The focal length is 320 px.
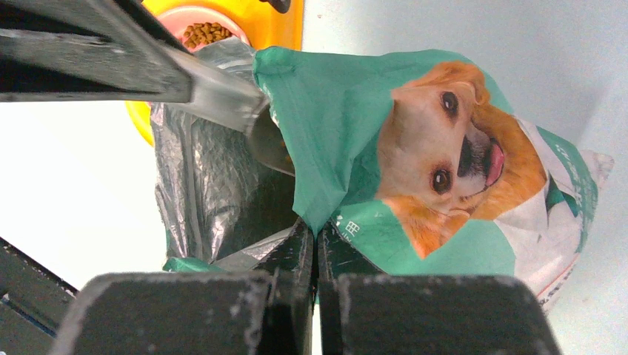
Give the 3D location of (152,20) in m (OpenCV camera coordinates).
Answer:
(-0.078, -0.074, 0.149)

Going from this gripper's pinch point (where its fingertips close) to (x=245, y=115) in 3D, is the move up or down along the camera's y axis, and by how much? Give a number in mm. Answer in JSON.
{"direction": "up", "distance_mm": 47}

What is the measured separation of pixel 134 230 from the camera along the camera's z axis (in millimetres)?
399

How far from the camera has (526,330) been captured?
0.100 feet

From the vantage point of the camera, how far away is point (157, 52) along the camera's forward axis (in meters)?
0.131

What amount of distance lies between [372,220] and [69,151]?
42.1cm

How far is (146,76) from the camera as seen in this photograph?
133 millimetres

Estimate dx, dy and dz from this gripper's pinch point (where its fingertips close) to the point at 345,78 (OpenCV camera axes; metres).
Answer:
(0.014, -0.066, 0.003)

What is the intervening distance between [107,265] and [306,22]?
0.392 metres

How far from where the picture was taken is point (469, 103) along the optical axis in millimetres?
159

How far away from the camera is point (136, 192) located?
395mm

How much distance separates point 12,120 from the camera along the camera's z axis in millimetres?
388

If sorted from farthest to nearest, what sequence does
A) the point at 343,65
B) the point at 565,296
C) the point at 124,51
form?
the point at 565,296 → the point at 343,65 → the point at 124,51

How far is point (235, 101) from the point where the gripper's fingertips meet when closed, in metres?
0.066

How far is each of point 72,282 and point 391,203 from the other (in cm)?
45.5

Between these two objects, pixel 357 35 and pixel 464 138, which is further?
pixel 357 35

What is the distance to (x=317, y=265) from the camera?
0.091m

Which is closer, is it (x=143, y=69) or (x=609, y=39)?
(x=143, y=69)

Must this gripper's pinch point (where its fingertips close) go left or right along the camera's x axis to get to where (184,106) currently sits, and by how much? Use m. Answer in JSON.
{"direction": "left", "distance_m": 0.061}

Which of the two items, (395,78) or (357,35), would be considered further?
(357,35)

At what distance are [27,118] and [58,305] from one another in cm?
23.9

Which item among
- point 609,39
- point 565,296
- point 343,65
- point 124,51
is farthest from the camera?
point 565,296

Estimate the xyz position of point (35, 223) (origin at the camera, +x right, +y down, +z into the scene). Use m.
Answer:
(-0.357, 0.058, 0.400)

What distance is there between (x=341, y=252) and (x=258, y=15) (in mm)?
313

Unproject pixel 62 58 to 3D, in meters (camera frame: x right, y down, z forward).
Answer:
(-0.097, -0.046, 0.121)

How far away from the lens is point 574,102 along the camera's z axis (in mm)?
377

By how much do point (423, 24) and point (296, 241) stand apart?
14.19 inches
